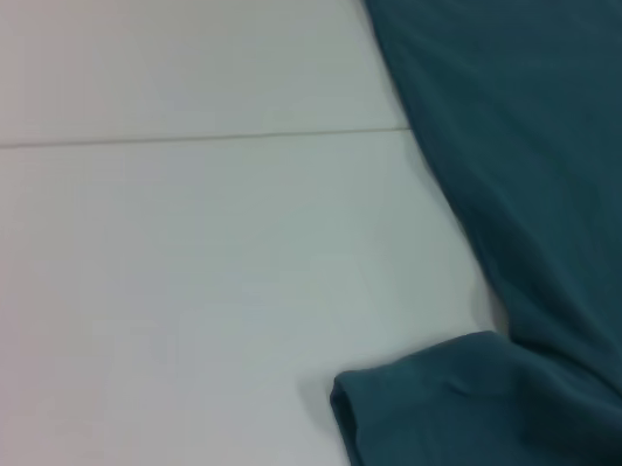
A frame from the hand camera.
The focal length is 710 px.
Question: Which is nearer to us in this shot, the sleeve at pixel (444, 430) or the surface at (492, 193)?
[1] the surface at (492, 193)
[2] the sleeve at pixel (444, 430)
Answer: [2] the sleeve at pixel (444, 430)

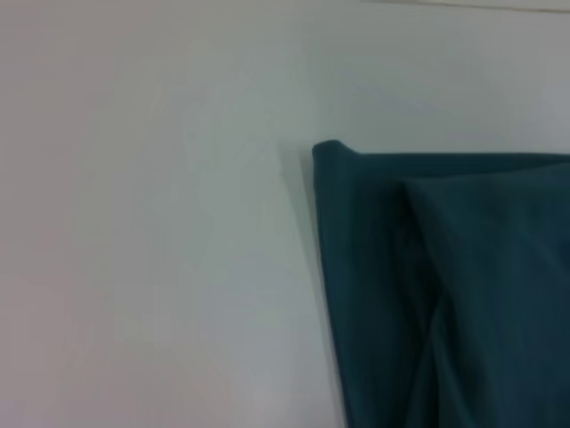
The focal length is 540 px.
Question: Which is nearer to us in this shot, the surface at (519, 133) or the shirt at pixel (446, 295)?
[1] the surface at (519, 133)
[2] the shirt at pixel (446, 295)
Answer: [2] the shirt at pixel (446, 295)

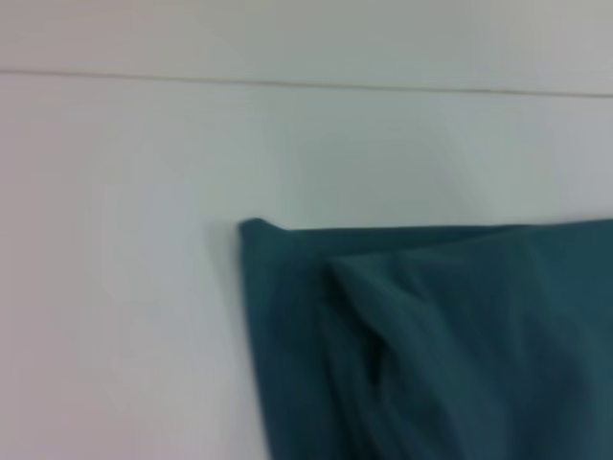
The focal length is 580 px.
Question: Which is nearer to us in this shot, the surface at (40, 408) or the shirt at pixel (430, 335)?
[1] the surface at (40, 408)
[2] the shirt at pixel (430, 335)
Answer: [1] the surface at (40, 408)

